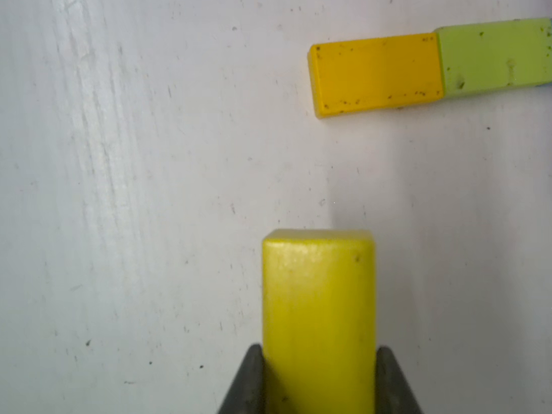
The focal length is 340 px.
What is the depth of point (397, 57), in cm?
15.5
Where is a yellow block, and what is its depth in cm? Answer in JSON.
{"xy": [319, 265], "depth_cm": 8.3}
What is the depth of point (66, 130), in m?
0.143
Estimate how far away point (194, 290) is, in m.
0.154
